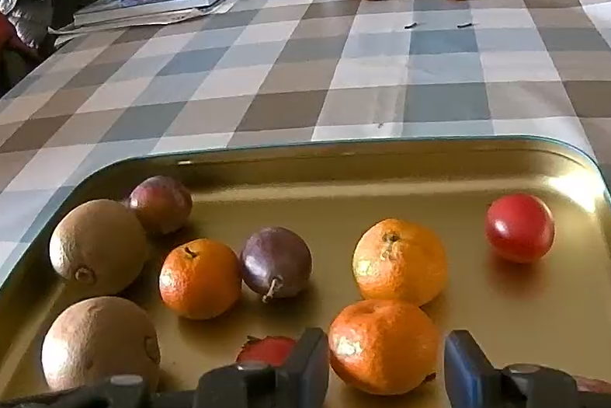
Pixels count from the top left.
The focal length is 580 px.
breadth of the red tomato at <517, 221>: 3.4 cm
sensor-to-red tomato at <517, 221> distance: 28.1 cm
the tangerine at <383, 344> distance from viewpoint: 21.7 cm
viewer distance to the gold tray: 26.2 cm
